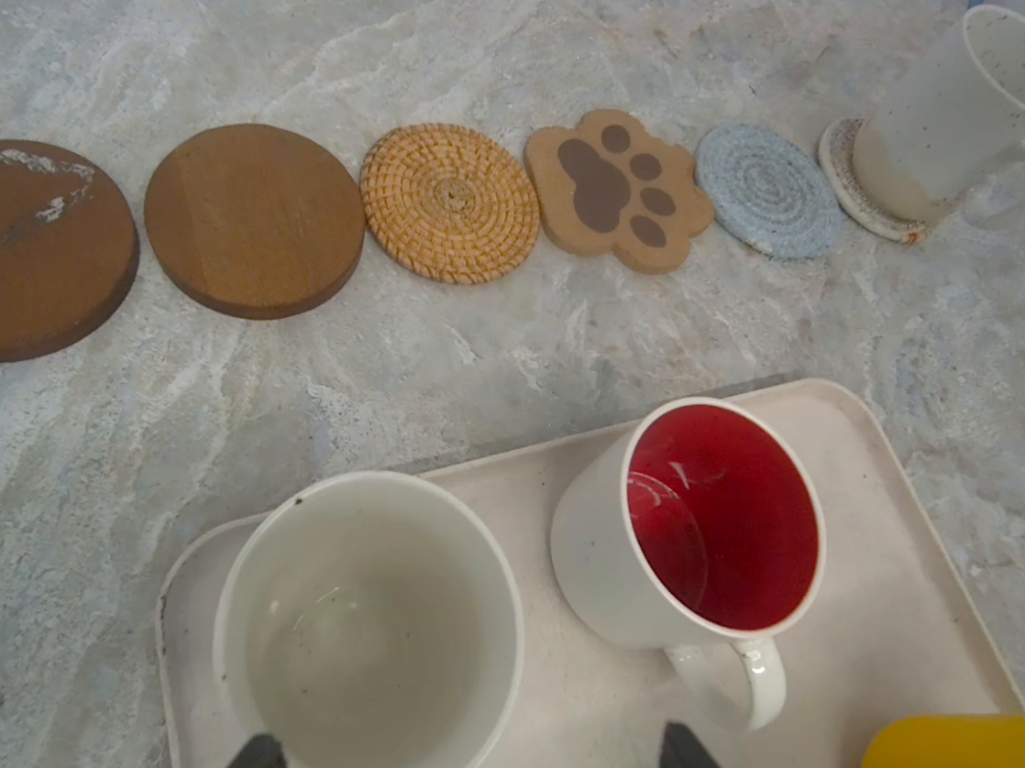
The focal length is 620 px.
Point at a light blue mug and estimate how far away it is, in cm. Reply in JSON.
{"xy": [371, 637], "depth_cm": 26.0}
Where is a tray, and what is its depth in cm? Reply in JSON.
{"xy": [871, 532], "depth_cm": 33.8}
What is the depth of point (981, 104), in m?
0.360
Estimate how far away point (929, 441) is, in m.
0.376
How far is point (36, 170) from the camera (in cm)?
29.9
